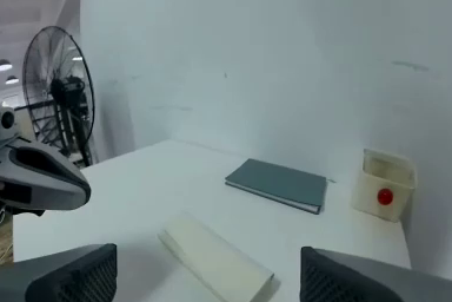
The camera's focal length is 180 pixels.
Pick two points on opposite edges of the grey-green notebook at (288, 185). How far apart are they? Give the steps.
Real span ≈ 22.5 cm
Edges: (236, 168), (324, 197)
Span in the image = √((324 − 236)² + (197 − 168)²) = 93 px
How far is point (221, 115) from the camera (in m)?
0.597
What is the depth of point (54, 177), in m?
0.137
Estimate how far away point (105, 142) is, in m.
1.503
